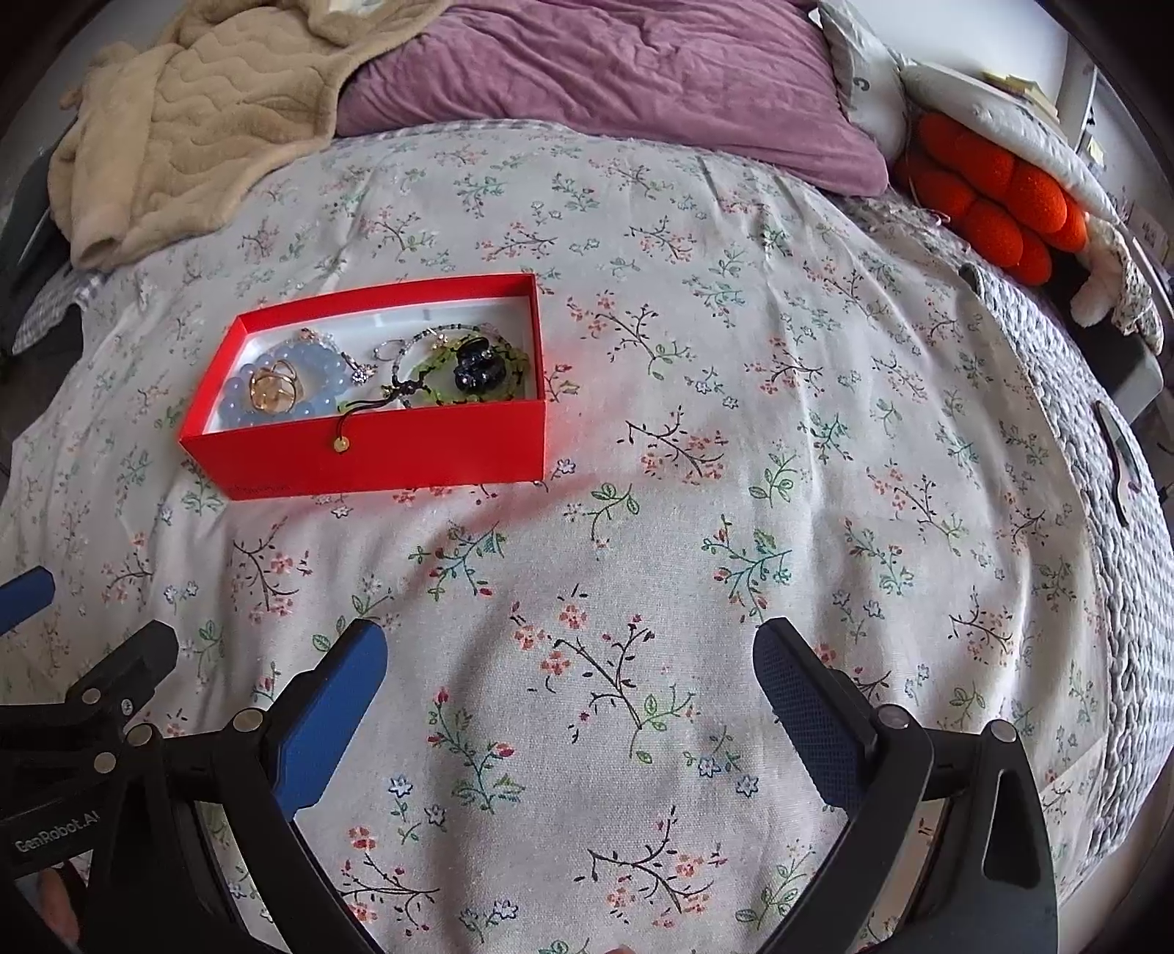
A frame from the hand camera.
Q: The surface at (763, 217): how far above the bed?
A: It's 4 cm up.
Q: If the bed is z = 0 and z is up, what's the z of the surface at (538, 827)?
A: It's 0 cm up.
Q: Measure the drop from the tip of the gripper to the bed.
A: I'd estimate 5 cm.
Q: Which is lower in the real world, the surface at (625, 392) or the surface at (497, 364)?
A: It's the surface at (625, 392).
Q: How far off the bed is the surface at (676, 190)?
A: Its height is 4 cm.
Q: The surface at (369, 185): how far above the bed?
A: Its height is 5 cm.
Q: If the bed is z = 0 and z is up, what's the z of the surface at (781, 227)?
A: It's 3 cm up.
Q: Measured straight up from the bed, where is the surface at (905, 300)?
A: It's 3 cm up.
